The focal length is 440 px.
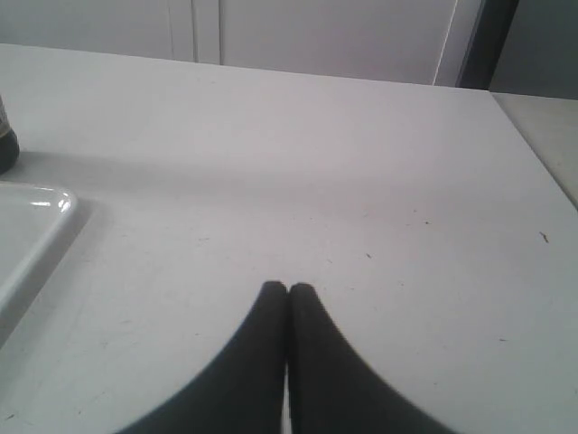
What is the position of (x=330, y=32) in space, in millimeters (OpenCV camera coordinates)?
(101, -397, 1068)

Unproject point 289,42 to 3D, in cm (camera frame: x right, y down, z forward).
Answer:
(0.4, -38.0, 109.1)

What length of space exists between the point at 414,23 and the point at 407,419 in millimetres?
1109

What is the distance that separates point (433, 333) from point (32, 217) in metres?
0.332

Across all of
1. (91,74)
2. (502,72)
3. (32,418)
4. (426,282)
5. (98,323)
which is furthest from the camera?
(502,72)

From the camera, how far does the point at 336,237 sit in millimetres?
390

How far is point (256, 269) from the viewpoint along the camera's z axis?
351 millimetres

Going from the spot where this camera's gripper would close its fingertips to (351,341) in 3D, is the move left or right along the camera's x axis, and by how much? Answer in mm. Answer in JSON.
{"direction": "right", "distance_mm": 44}

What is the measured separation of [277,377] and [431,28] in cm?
111.2

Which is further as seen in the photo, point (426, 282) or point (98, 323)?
point (426, 282)

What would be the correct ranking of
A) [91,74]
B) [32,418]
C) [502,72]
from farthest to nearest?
1. [502,72]
2. [91,74]
3. [32,418]

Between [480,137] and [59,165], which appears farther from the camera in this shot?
[480,137]

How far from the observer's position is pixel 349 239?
38.8 centimetres

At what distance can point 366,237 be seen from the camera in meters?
0.392

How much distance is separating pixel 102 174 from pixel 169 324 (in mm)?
203

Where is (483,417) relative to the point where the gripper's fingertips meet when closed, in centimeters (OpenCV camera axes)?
(11.7, 9.8, 14.8)

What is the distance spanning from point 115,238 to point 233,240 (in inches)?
3.80

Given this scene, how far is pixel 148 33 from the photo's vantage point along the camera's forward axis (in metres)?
1.122

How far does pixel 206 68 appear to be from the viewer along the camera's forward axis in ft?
2.260

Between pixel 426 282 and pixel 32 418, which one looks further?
pixel 426 282

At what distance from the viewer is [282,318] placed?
0.095m

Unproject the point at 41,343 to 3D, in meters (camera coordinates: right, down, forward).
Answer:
(-0.157, 0.092, 0.287)

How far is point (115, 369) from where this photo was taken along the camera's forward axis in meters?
0.275

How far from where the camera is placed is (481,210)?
0.436 m

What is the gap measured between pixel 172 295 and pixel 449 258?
22.8 centimetres

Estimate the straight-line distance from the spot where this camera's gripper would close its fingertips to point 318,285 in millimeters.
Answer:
226

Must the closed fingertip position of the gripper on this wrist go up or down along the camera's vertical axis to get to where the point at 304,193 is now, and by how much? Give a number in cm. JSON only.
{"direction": "up", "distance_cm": 3.7}
